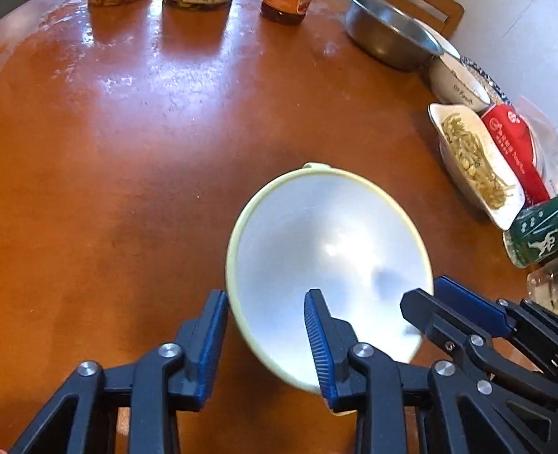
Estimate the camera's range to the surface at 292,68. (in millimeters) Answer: 251
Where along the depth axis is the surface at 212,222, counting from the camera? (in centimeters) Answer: 16.3
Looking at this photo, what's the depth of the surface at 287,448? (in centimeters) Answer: 12.3
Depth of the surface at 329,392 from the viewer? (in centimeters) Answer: 6.9
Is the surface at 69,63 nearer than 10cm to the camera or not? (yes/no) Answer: No
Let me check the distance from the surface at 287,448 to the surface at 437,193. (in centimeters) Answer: 25.5
